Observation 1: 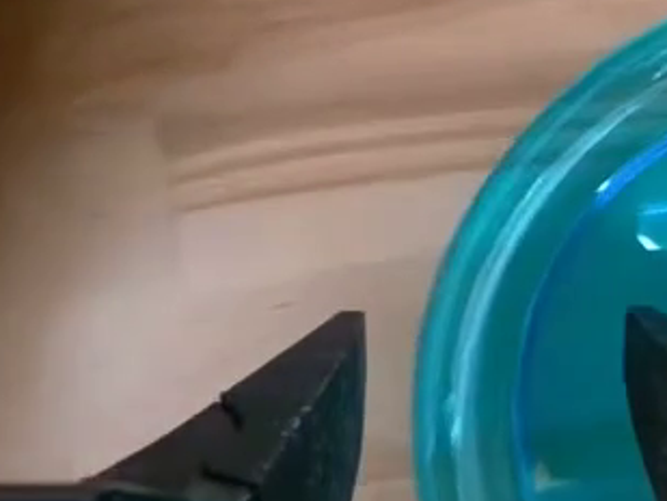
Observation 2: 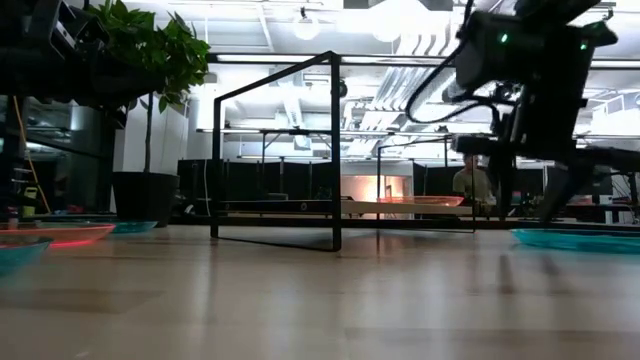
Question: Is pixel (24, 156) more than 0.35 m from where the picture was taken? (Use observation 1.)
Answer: no

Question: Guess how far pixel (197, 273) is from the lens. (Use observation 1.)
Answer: about 0.153 m

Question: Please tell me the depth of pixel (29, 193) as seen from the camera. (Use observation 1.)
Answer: about 0.162 m

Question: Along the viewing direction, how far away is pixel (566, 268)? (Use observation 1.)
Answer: about 0.130 m

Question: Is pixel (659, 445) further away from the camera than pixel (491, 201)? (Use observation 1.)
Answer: no

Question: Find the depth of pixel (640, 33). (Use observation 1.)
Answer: about 0.123 m

